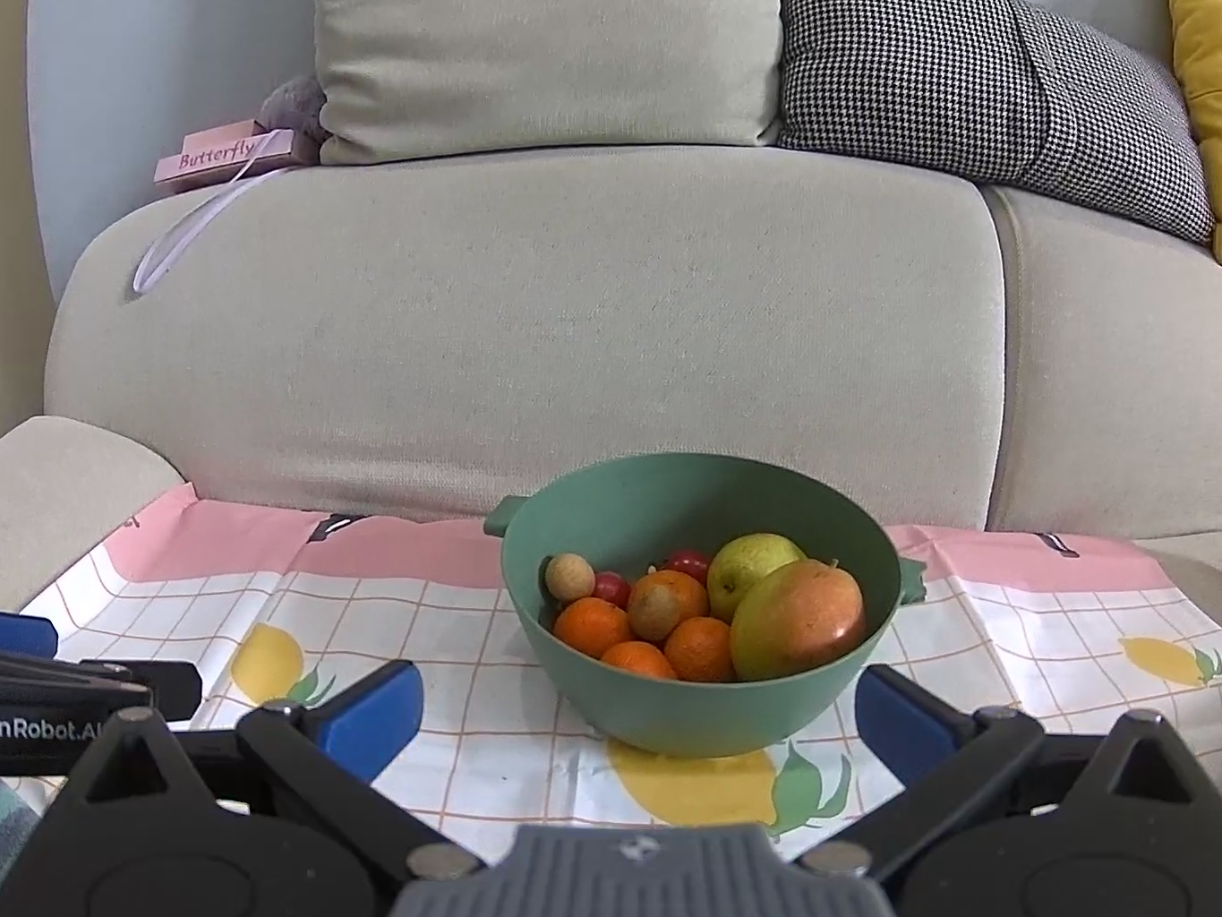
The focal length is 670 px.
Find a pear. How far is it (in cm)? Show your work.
Pixel: (802, 615)
Endpoints: (730, 636), (862, 597)
Apparent size = √((862 − 730)² + (636 − 597)²) = 138 px
Physical size ≈ 6.3 cm
Depth = focal length × physical size ÷ apparent size = 670 × 6.3 ÷ 138 = 30.6 cm
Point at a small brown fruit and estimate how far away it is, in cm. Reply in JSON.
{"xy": [568, 575], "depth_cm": 35.1}
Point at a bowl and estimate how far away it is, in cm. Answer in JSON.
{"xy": [623, 514], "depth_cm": 40.3}
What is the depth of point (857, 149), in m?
0.509
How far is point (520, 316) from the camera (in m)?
0.489
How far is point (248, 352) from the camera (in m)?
0.498
